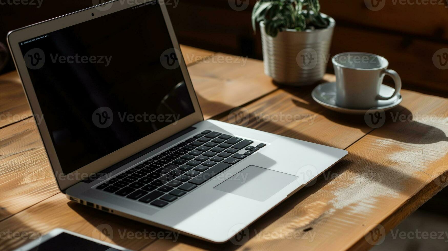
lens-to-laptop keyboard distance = 910 mm
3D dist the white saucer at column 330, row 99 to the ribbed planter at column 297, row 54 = 111 mm
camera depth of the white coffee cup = 1082 mm
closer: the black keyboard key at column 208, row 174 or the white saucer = the black keyboard key
